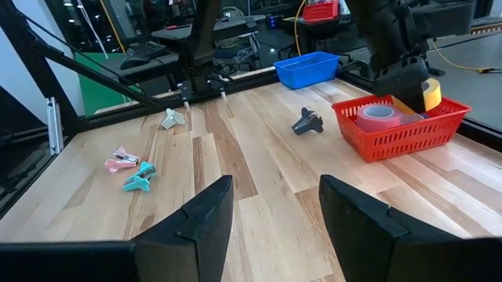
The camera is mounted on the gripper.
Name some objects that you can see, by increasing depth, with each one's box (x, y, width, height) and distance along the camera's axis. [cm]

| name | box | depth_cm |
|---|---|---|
| red plastic basket | [332, 96, 139, 65] | 33.3 |
| teal clip | [122, 162, 35, 30] | 39.7 |
| black clip | [292, 107, 31, 28] | 45.9 |
| pink clip | [104, 146, 35, 28] | 48.1 |
| white clip | [162, 108, 24, 22] | 61.9 |
| blue plastic basket | [274, 52, 65, 37] | 65.5 |
| black keyboard | [127, 42, 42, 18] | 121.1 |

